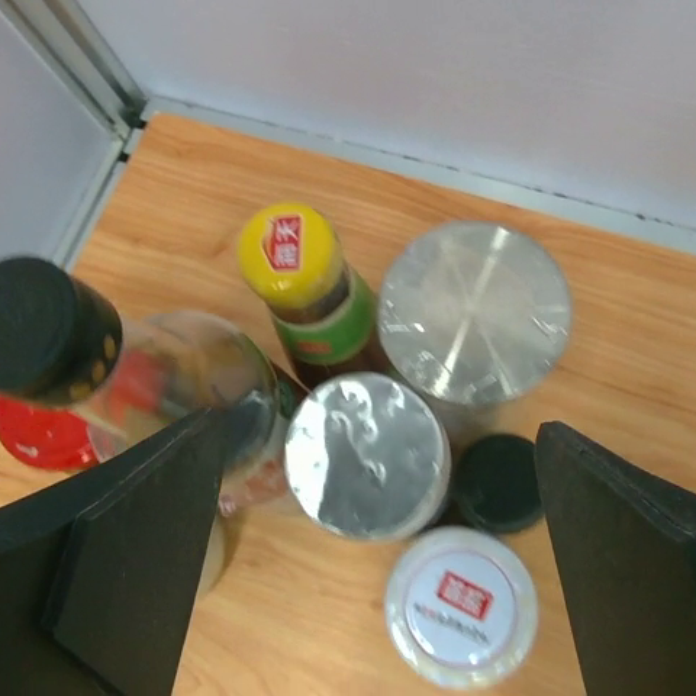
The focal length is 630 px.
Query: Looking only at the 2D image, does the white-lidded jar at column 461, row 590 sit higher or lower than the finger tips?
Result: Lower.
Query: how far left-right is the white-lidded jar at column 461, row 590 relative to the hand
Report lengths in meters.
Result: Right: 0.033 meters.
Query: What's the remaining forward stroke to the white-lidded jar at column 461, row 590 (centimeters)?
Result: 0.7 centimeters.
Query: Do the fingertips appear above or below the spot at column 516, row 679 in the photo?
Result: Above.
